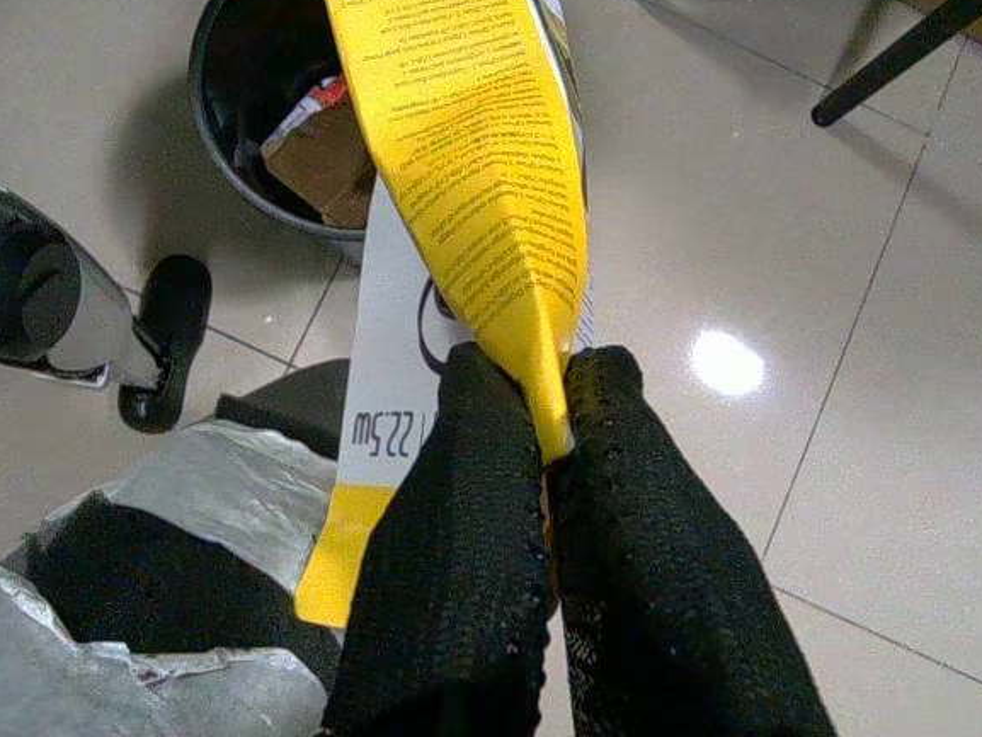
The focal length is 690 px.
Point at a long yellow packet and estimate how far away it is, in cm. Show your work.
Location: (448, 63)
Edges: (393, 200), (580, 154)
Size in the image = sqrt((580 - 393)^2 + (200 - 154)^2) = 193 px
Real size: about 3.3 cm
Depth = focal length * real size / size in the image = 690 * 3.3 / 193 = 11.8 cm
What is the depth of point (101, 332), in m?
0.48
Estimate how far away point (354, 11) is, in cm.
12.8
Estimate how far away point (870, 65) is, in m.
0.69
